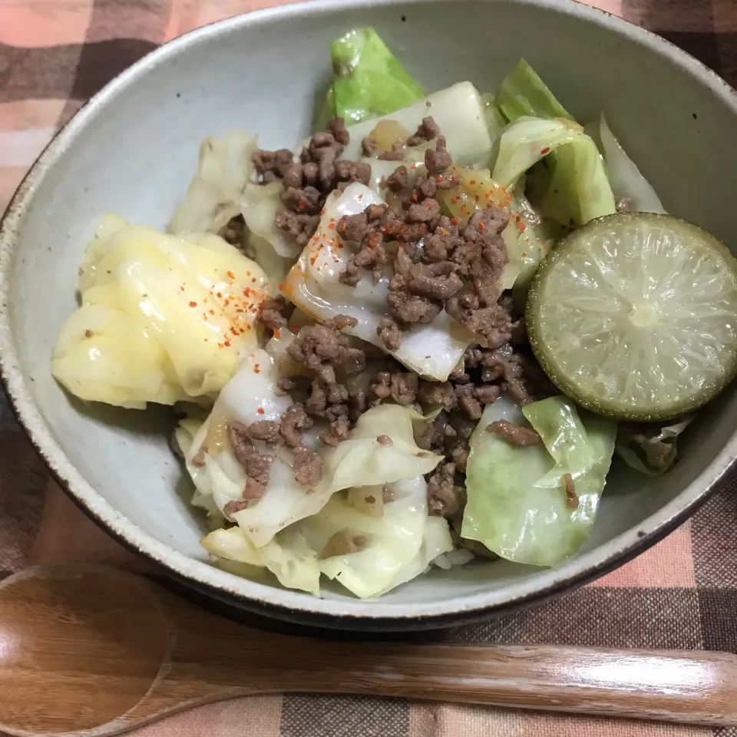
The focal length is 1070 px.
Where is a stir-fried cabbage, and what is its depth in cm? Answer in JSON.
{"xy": [283, 485], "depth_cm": 24.7}
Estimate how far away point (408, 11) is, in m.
0.284
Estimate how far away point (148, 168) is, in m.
0.289
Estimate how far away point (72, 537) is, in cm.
29.4
